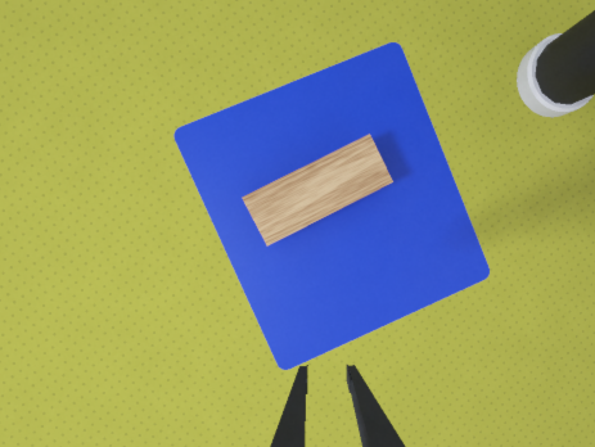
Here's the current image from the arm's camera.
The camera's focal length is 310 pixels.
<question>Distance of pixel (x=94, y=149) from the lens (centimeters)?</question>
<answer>36.7 cm</answer>
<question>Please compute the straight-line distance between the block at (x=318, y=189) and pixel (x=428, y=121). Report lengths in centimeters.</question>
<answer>16.3 cm</answer>
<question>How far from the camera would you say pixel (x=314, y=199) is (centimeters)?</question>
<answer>32.3 cm</answer>
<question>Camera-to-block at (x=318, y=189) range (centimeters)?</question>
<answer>32.3 cm</answer>
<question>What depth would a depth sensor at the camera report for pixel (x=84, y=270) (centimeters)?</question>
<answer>36.6 cm</answer>
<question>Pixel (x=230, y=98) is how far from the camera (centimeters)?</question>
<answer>36.5 cm</answer>
